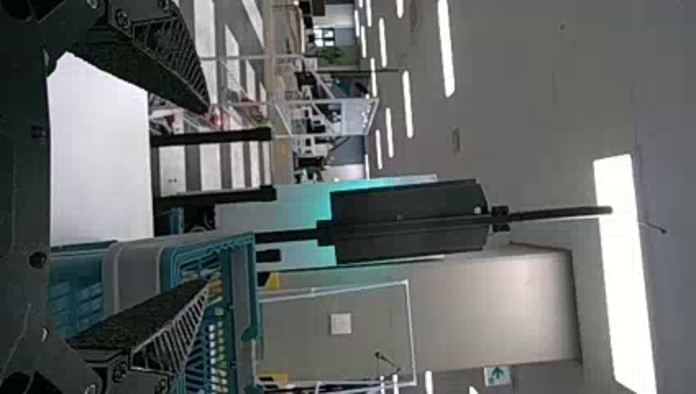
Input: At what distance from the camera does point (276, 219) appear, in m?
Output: 2.335
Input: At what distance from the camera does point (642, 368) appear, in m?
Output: 1.772
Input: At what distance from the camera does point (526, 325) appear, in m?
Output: 2.289
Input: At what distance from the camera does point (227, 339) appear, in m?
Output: 0.584
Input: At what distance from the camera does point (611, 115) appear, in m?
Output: 1.937
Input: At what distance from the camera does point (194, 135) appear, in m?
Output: 1.784
